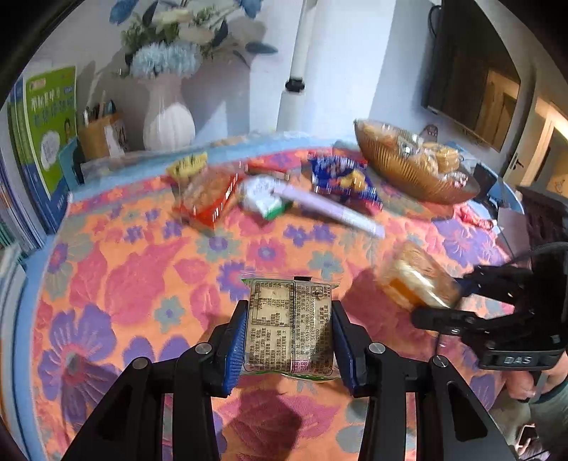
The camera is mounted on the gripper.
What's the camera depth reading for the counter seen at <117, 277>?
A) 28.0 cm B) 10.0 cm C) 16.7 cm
C
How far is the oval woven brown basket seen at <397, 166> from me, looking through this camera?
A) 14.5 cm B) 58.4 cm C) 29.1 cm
C
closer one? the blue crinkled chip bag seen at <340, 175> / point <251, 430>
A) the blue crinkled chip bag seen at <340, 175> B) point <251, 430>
B
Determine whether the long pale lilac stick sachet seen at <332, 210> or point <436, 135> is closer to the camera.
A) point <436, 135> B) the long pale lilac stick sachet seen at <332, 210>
B
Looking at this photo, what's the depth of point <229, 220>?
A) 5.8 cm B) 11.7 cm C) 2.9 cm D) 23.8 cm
D
